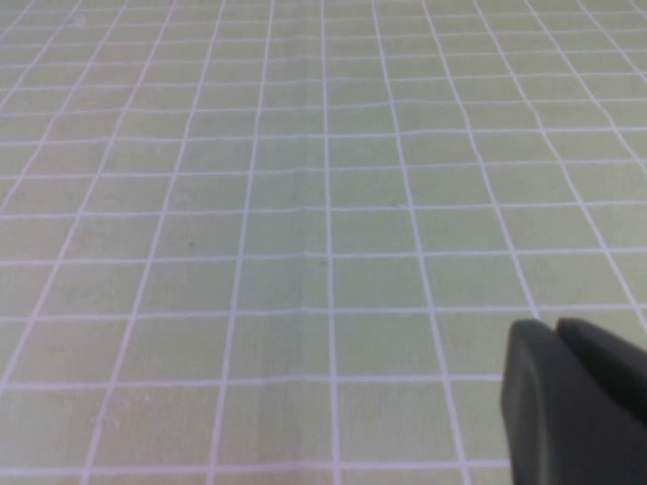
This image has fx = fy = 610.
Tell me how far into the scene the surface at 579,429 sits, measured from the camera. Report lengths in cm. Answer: approx. 7.6 cm
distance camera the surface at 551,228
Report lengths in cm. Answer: approx. 33.7 cm
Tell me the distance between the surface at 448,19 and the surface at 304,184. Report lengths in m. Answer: approx. 0.265 m
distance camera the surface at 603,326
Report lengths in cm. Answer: approx. 28.6 cm
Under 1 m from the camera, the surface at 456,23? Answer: yes
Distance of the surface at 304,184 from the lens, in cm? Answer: approx. 37.5 cm
